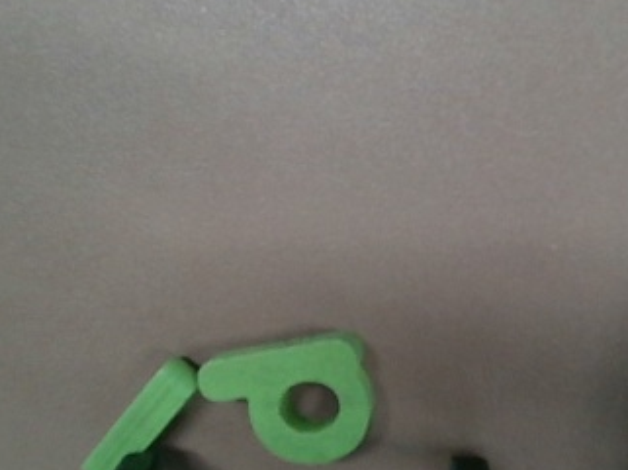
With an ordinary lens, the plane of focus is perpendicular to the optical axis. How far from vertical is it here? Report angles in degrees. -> 78
